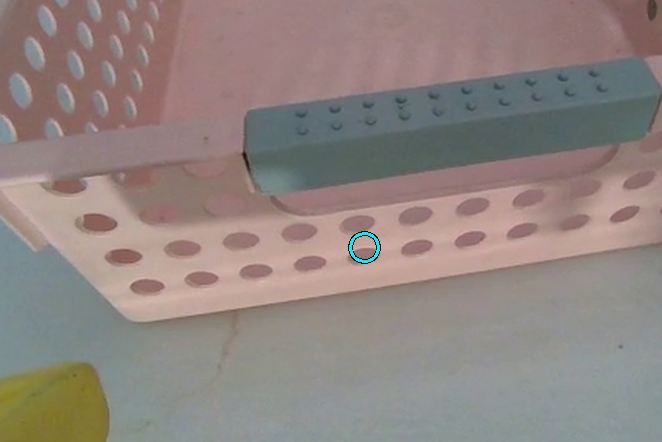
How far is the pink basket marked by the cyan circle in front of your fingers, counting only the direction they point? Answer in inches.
about 2.5 inches

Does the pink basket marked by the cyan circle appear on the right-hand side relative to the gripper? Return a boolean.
false

